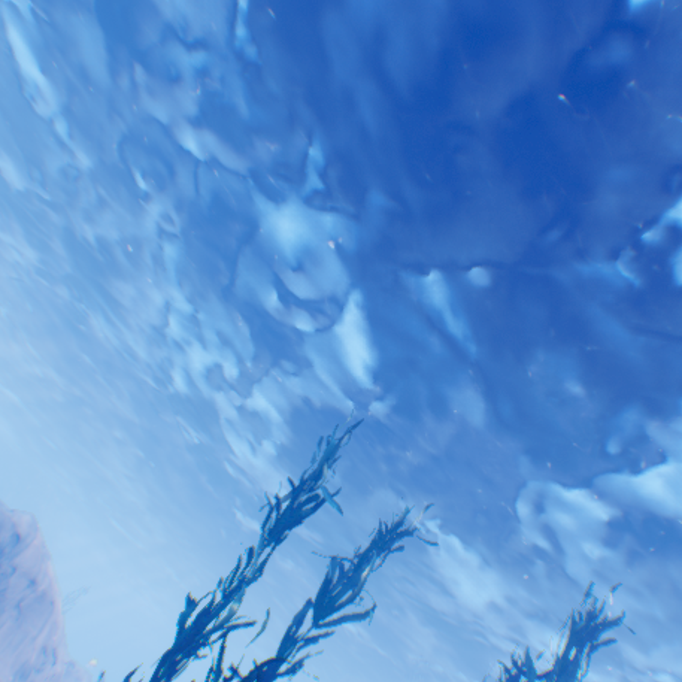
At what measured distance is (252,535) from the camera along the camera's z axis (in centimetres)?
2541

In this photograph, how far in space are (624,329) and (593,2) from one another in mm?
5118

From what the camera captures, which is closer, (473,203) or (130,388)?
(473,203)

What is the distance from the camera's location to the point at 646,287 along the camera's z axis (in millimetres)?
8007

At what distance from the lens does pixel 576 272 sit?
8.62 m

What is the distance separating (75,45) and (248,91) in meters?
5.69

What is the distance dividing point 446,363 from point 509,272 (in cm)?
295

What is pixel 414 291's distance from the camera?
435 inches

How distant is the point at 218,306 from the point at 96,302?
782 cm

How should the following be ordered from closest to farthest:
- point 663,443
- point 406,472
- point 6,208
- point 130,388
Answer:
point 663,443 → point 406,472 → point 6,208 → point 130,388

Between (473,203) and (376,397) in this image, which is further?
(376,397)

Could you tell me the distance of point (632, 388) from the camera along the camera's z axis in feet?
29.6

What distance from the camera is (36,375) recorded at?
31208 mm

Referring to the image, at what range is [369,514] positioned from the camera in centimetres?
1737

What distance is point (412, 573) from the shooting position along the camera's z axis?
17877 millimetres

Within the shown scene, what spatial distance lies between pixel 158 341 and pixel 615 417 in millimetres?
16380

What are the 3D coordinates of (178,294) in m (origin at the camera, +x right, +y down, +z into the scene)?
(-5.40, -1.46, 16.94)

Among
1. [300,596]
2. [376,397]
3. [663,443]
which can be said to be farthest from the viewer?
[300,596]

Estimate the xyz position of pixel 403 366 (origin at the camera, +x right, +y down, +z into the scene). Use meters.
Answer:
(1.69, 0.71, 12.44)

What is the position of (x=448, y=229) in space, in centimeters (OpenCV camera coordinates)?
(221, -222, 976)

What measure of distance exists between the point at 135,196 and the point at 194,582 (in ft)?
113

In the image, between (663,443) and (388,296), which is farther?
(388,296)

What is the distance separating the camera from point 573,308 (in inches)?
353
